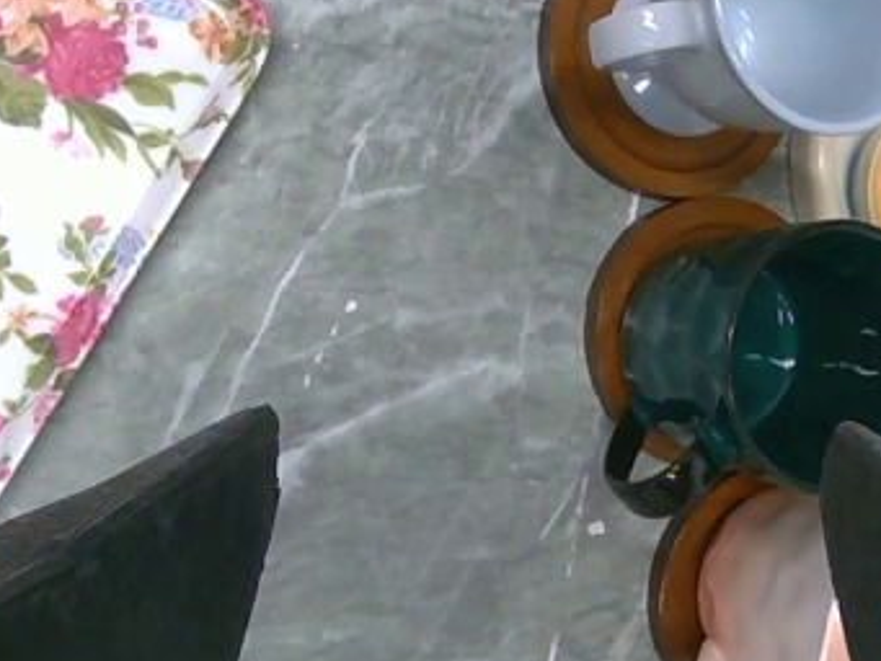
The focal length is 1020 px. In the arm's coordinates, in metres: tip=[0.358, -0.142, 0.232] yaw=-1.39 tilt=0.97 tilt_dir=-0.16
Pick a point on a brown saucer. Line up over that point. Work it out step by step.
Brown saucer: pixel (634, 156)
Going straight down, the gripper lands at: (294, 374)
Offset right in the image: about 0.121 m
Offset up in the image: about 0.083 m
Image right, in the arm's axes = (cos(yaw), sin(yaw)) = (cos(-1.39), sin(-1.39)) = (0.180, -0.984)
Image up, in the arm's axes = (-sin(yaw), cos(yaw)) = (0.984, 0.180)
Move = offset right * image right + offset up * image up = 0.121 * (0.180, -0.984) + 0.083 * (0.984, 0.180) = (0.103, -0.104) m
Target = tip + move = (0.358, -0.142) + (0.103, -0.104) = (0.461, -0.246) m
Distance to move = sqrt(0.103^2 + (-0.104)^2) = 0.146 m
Lined up to begin with (within 0.02 m)? 0.146 >= 0.02, so no
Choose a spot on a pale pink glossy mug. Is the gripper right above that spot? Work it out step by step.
Pale pink glossy mug: pixel (773, 623)
Going straight down, the gripper lands at: (294, 374)
Offset right in the image: about 0.149 m
Offset up in the image: about -0.083 m
Image right, in the arm's axes = (cos(yaw), sin(yaw)) = (cos(-1.39), sin(-1.39)) = (0.180, -0.984)
Image up, in the arm's axes = (-sin(yaw), cos(yaw)) = (0.984, 0.180)
Move = offset right * image right + offset up * image up = 0.149 * (0.180, -0.984) + (-0.083) * (0.984, 0.180) = (-0.055, -0.162) m
Target = tip + move = (0.358, -0.142) + (-0.055, -0.162) = (0.303, -0.304) m
Distance to move = sqrt((-0.055)^2 + (-0.162)^2) = 0.171 m
Lined up (within 0.02 m)? 0.171 >= 0.02, so no
